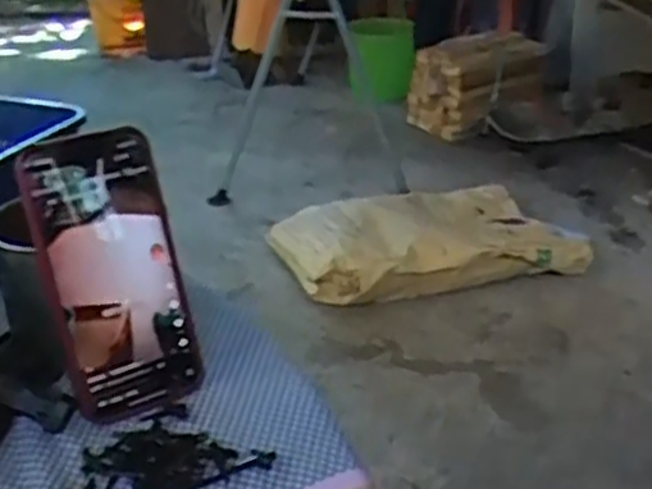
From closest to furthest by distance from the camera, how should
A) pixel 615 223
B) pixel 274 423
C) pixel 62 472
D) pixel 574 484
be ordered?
pixel 62 472 → pixel 274 423 → pixel 574 484 → pixel 615 223

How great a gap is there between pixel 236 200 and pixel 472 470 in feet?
4.968

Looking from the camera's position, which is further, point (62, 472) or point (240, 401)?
point (240, 401)

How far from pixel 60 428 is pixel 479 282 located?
1.829m

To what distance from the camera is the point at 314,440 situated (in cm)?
47.5

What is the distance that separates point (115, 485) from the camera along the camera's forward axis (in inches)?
16.96

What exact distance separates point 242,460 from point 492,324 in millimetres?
1883

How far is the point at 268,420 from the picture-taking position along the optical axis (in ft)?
1.607

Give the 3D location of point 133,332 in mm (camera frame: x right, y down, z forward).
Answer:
(-112, 51, 492)

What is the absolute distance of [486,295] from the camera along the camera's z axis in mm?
2234

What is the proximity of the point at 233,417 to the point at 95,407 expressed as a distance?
79 mm

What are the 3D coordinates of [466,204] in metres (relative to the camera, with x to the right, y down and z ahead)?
(0.405, -0.116, 2.446)

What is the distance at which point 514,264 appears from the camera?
87.83 inches

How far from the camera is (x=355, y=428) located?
1691 millimetres

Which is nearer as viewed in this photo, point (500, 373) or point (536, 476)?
point (536, 476)

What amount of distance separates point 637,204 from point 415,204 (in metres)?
0.856

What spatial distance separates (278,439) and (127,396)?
0.308 feet

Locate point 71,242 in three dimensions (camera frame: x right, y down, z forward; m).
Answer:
(-0.143, -0.001, 0.470)

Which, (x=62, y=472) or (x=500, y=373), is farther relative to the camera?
(x=500, y=373)

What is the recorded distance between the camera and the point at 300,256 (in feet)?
7.211

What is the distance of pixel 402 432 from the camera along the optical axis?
1.716m

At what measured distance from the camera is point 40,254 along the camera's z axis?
0.468m

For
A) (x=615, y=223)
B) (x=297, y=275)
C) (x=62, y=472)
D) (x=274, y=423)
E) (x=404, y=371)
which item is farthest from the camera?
(x=615, y=223)
